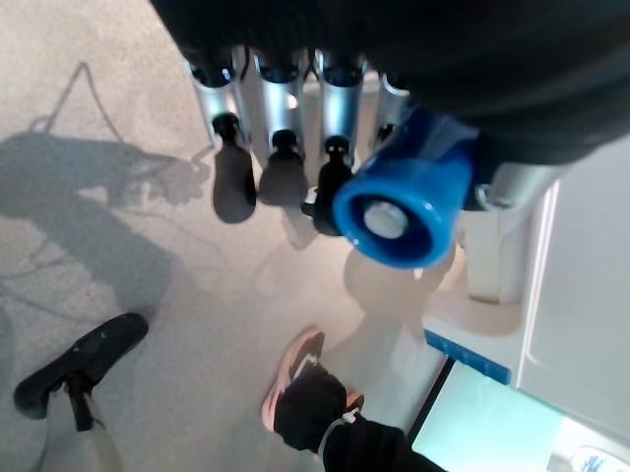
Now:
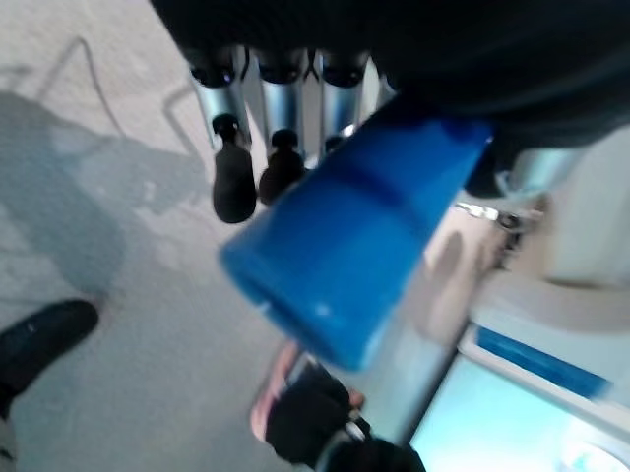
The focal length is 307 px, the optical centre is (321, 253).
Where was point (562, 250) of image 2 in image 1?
[475, 277]
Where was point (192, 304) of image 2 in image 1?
[215, 315]
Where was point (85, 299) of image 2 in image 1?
[138, 312]
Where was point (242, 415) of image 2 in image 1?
[255, 408]
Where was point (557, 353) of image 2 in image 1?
[479, 349]
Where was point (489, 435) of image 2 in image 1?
[486, 434]
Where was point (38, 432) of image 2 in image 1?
[101, 416]
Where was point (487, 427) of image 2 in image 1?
[484, 427]
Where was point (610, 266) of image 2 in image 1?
[504, 289]
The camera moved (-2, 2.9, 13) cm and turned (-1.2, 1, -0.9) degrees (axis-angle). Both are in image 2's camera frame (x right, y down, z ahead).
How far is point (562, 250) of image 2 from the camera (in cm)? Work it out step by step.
In image 1: (475, 277)
Lens distortion: small
Without the rotation = (475, 277) rotated by (1.2, -1, 0.9) degrees = (468, 273)
Parallax in x = 468 - 562 = -94 px
Pixels from centre = 468 - 321 = 147 px
Depth = (focal length * move right - pixels from centre * move ahead) / parallax = (307 * (-2) - 147 * 13) / (-94) = (-614 - 1911) / (-94) = -2525 / (-94) = 26.9 cm
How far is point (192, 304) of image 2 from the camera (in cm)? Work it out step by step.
In image 1: (215, 315)
Lens distortion: small
Without the rotation = (215, 315) rotated by (1.2, -1, 0.9) degrees = (208, 307)
Parallax in x = 208 - 192 = 16 px
Pixels from centre = 208 - 321 = -113 px
Depth = (focal length * move right - pixels from centre * move ahead) / parallax = (307 * (-2) - (-113) * 13) / 16 = (-614 - (-1469)) / 16 = 855 / 16 = 53.4 cm
